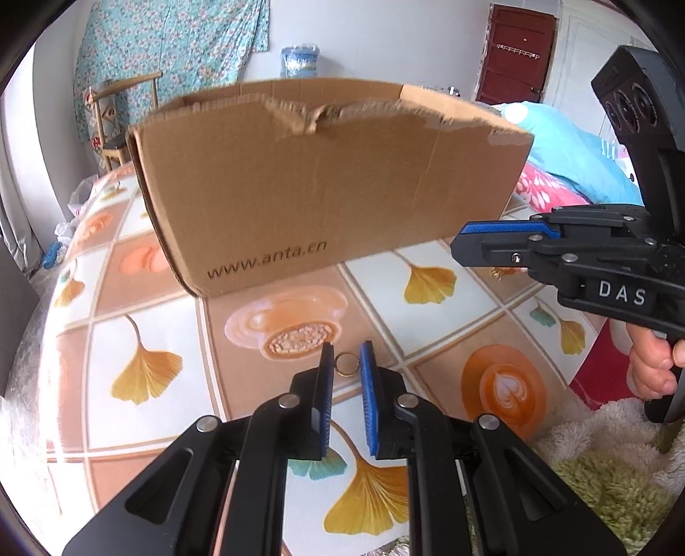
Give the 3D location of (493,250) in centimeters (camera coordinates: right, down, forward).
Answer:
(7.3, -1.8, 11.2)

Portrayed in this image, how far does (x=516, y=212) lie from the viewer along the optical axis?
0.886ft

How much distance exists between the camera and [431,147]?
0.136 meters

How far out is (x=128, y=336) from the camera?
12.6 centimetres

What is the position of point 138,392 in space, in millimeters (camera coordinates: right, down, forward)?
(-113, 58, 105)

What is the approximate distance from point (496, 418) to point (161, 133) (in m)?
0.159

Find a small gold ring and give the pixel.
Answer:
[344, 371]

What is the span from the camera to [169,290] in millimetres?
155

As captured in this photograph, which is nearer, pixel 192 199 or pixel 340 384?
pixel 192 199

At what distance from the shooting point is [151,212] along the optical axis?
9.8cm

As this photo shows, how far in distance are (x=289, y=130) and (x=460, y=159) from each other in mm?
120

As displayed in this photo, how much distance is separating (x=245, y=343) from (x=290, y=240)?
0.064m

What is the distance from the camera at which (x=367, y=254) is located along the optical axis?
0.623ft

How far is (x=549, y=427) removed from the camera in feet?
0.350

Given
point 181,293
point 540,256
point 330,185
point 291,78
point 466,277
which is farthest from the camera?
point 291,78

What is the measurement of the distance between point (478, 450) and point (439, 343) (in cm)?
9.3

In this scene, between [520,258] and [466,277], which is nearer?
[520,258]

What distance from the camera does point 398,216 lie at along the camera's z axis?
0.173 meters
